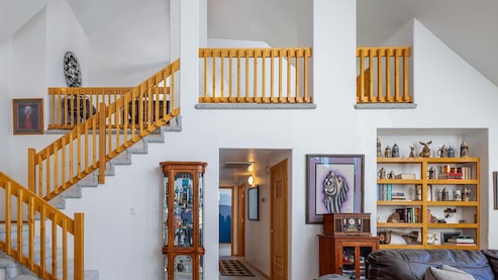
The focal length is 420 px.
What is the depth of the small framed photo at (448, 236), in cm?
593.0
